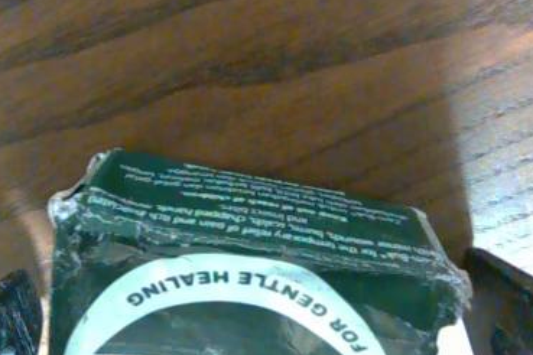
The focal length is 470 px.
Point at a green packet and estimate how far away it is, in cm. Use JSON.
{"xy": [246, 285], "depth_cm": 6.9}
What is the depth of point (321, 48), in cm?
8.4
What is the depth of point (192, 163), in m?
0.091
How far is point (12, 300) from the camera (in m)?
0.079
